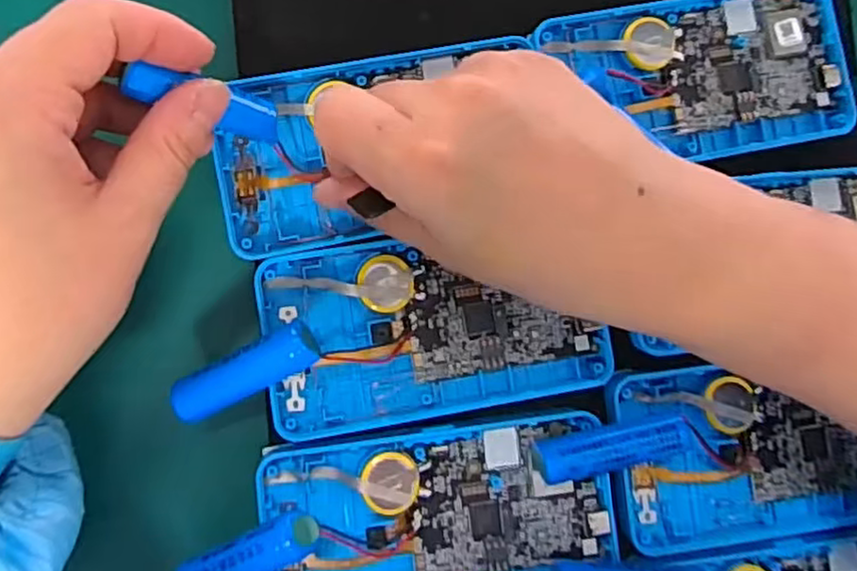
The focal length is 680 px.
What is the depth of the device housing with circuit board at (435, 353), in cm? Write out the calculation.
Edge pixels: (268, 392), (609, 336)
True size: about 12.3 cm
Apparent size = sqrt((609 - 268)^2 + (392 - 336)^2) = 346 px
Distance = focal length * true size / apparent size = 680 * 12.3 / 346 = 24.2 cm
